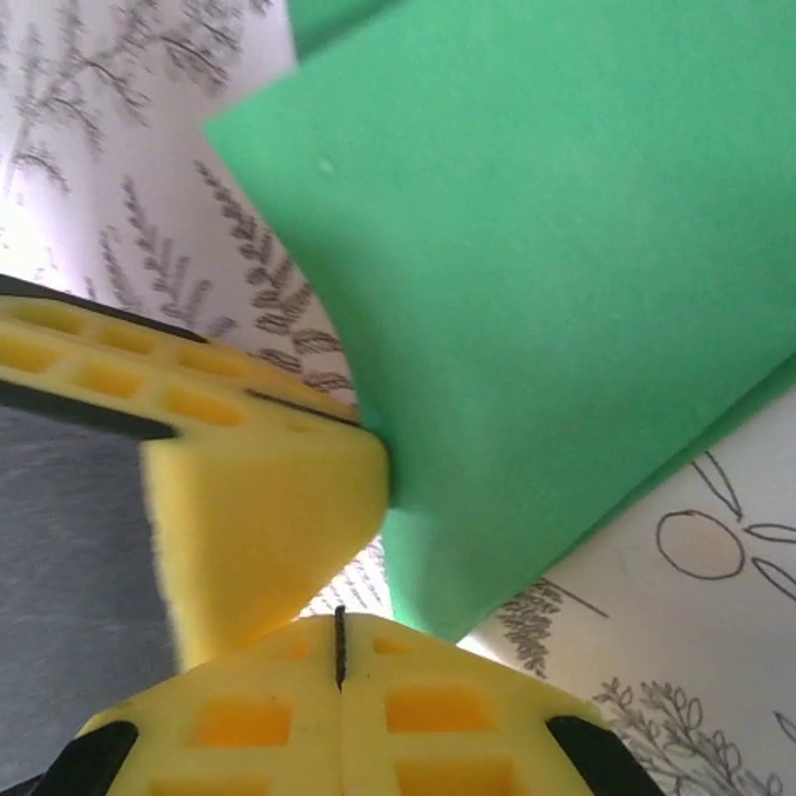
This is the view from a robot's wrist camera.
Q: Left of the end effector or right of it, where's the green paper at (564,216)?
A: right
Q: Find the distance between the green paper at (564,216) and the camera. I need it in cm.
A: 7.0
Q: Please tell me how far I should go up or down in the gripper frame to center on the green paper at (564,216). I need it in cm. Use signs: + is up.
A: 6.0
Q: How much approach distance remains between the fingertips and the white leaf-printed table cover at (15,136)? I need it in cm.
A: 11.9
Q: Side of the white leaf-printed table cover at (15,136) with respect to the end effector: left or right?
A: left
